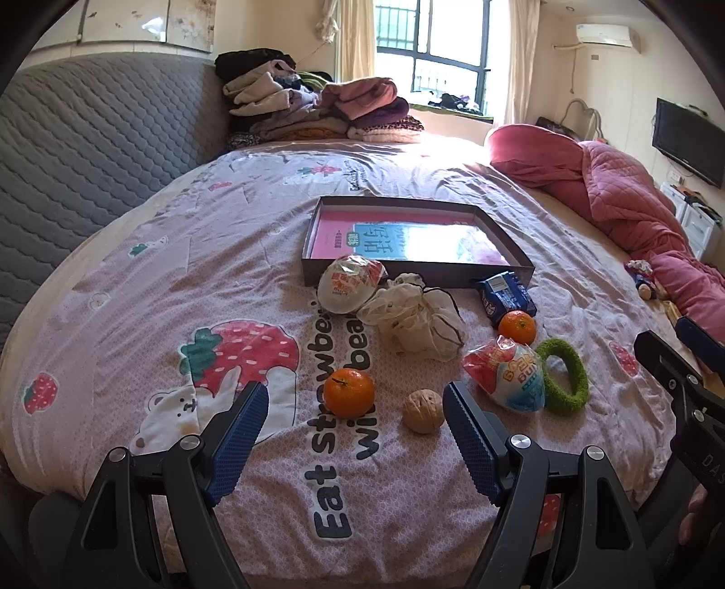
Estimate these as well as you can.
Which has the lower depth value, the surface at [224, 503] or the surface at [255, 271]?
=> the surface at [224, 503]
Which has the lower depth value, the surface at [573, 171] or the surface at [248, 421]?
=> the surface at [248, 421]
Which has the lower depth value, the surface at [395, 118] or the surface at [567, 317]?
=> the surface at [567, 317]
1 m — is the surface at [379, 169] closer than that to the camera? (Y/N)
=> Y
